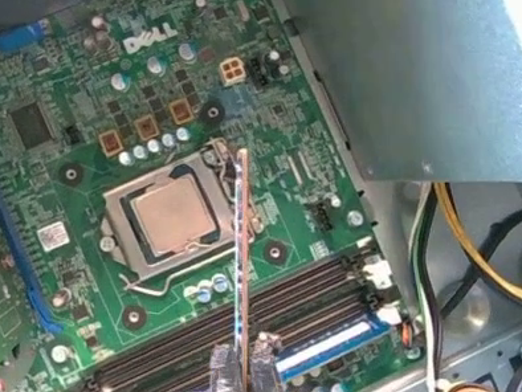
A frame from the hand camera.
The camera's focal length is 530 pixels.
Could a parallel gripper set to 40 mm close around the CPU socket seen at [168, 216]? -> no
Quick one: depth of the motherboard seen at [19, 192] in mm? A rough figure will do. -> 253 mm or so.
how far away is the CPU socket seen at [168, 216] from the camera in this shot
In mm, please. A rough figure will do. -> The depth is 251 mm.
